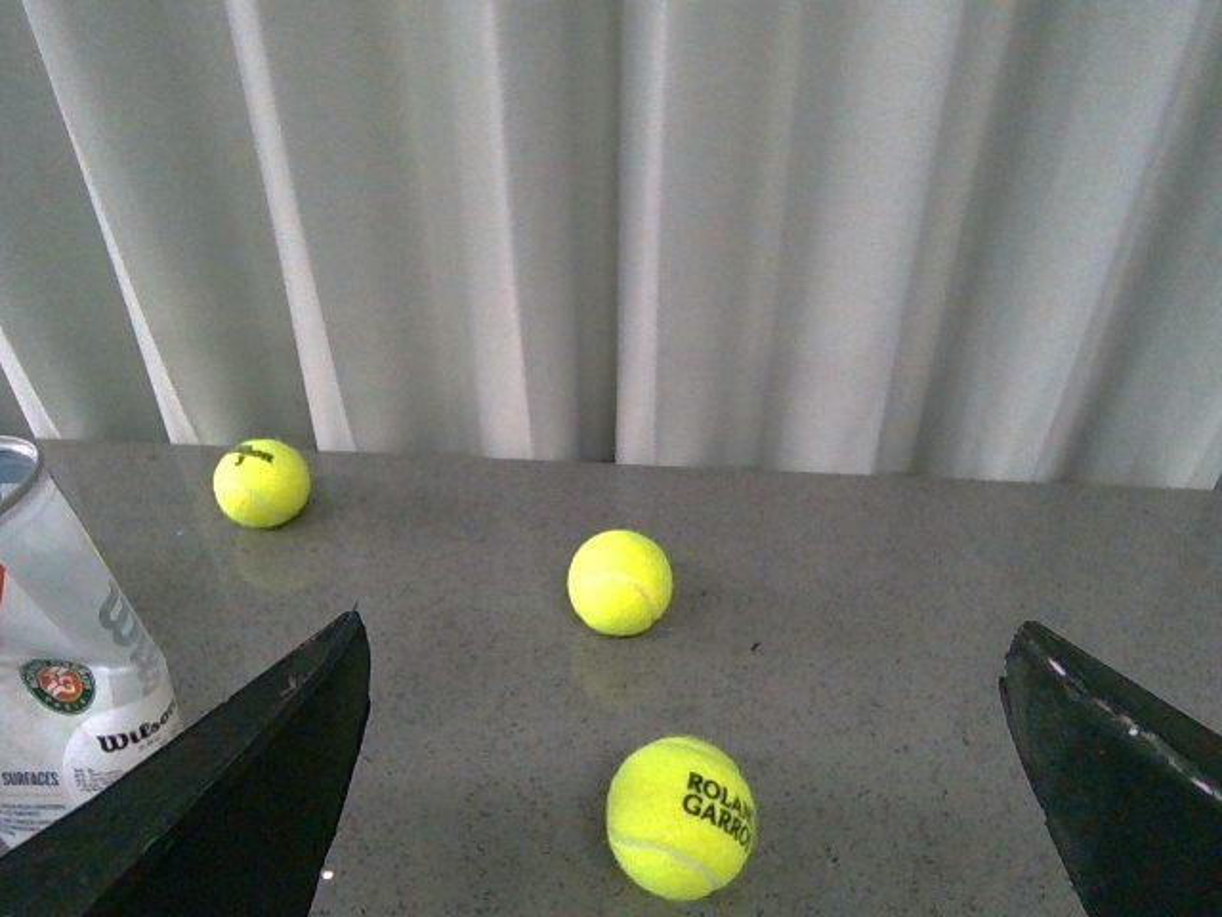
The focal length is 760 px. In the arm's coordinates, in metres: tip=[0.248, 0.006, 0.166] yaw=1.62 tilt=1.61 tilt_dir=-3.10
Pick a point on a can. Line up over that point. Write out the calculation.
Can: at (67, 669)
Spot straight below the gripper: below the picture
Gap right in the picture ≈ -0.211 m
Gap up in the picture ≈ 0.132 m
Picture right, in the arm's axes = (cos(yaw), sin(yaw)) = (cos(1.62), sin(1.62)) = (-0.049, 0.999)
Picture up, in the arm's axes = (-sin(yaw), cos(yaw)) = (-0.999, -0.049)
Move = gap right × picture right + gap up × picture up = -0.211 × (-0.049, 0.999) + 0.132 × (-0.999, -0.049) = (-0.122, -0.217) m
Goal = tip + move = (0.248, 0.006) + (-0.122, -0.217) = (0.126, -0.211) m
Length of the move = √((-0.122)² + (-0.217)²) = 0.249 m
Lined up before the move (within 0.02 m)? 0.249 ≥ 0.02, so no
